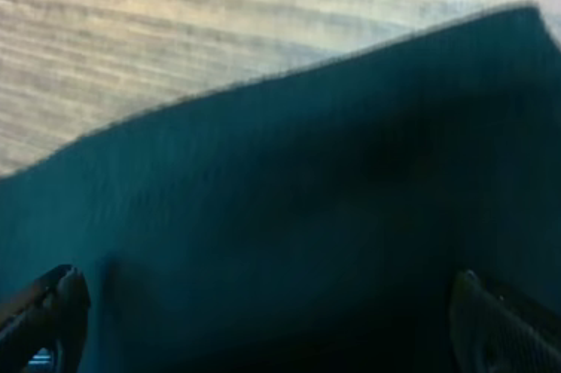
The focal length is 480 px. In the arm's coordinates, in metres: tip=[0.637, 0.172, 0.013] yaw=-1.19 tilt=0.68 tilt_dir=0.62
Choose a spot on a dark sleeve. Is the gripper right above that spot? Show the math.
Dark sleeve: at (319, 179)
Spot straight below the gripper: (278, 286)
Gap right in the picture ≈ 0.010 m
Gap up in the picture ≈ 0.024 m
Picture right, in the arm's axes = (cos(yaw), sin(yaw)) = (cos(-1.19), sin(-1.19)) = (0.372, -0.928)
Picture up, in the arm's axes = (-sin(yaw), cos(yaw)) = (0.928, 0.372)
Move = gap right × picture right + gap up × picture up = 0.010 × (0.372, -0.928) + 0.024 × (0.928, 0.372) = (0.026, 0.000) m
New position = tip + move = (0.637, 0.172) + (0.026, 0.000) = (0.663, 0.172) m
Distance to move = √(0.026² + 0.000²) = 0.026 m
Lined up (within 0.02 m)? 0.026 ≥ 0.02, so no
